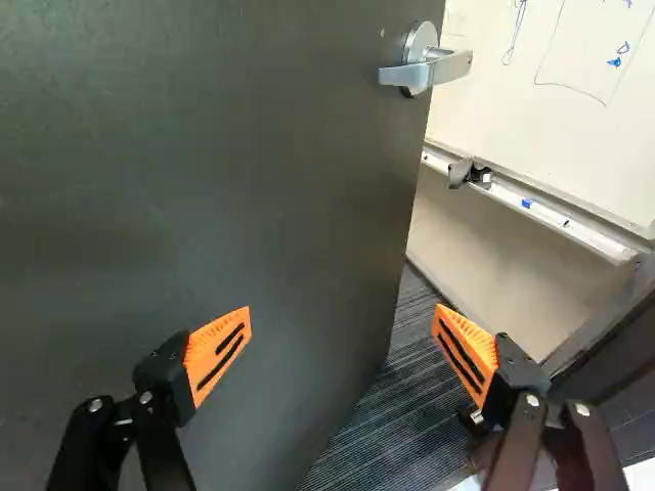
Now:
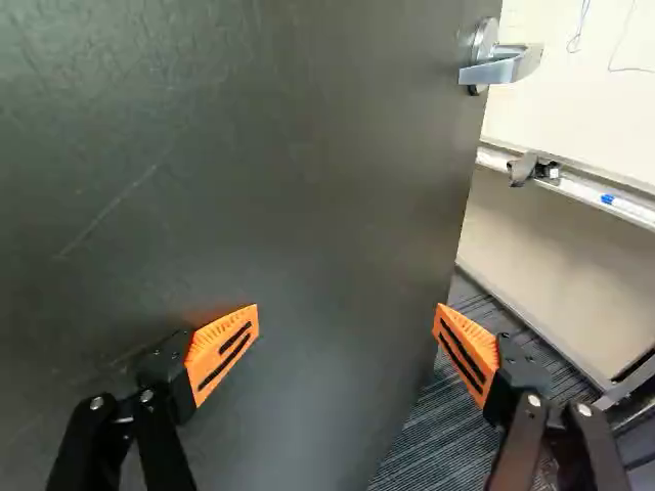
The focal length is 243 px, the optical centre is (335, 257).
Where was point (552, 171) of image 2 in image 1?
[485, 176]
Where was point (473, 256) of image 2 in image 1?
[425, 252]
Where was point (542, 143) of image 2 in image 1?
[479, 149]
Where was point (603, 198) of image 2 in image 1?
[523, 203]
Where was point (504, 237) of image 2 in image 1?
[450, 236]
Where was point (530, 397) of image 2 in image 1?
on the gripper
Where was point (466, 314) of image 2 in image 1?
[414, 306]
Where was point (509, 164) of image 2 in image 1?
[449, 166]
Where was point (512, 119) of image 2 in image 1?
[455, 124]
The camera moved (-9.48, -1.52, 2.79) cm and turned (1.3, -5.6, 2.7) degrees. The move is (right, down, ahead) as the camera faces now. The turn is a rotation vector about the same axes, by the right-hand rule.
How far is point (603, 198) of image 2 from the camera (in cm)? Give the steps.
Match in image 1: (523, 203)
Lens distortion: too large to triangulate
Estimated depth ≈ 57.7 cm
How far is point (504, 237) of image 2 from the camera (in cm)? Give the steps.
Match in image 1: (450, 236)
Lens distortion: small
With the camera's turn undone = (450, 236) rotated by (-1.3, 5.6, -2.7) degrees = (479, 234)
Parallax in x = 479 − 504 = -25 px
Pixels from centre = 479 − 335 = 144 px
Depth = (focal length × move right − pixels from centre × move ahead) ÷ parallax = (243 × (-9.48) − 144 × 2.79) ÷ (-25) = (-2303.64 − 401.76) ÷ (-25) = -2705.4 ÷ (-25) = 108.2 cm
